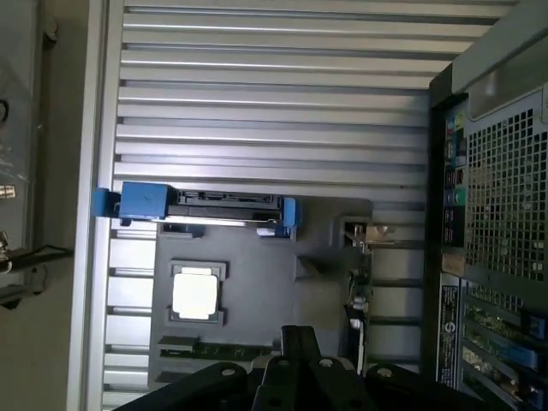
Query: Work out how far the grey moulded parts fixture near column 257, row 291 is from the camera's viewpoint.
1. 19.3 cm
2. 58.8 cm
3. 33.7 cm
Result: 3. 33.7 cm
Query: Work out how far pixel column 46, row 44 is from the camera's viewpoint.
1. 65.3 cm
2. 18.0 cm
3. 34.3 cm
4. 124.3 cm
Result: 4. 124.3 cm
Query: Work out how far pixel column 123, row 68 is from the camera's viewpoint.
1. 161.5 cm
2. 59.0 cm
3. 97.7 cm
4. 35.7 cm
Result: 4. 35.7 cm
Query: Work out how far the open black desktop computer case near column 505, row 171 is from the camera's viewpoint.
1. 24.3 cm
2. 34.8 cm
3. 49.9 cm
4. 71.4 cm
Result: 1. 24.3 cm
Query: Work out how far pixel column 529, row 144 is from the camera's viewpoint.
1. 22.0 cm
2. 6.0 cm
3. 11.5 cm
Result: 1. 22.0 cm
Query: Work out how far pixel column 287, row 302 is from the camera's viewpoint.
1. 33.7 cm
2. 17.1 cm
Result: 1. 33.7 cm
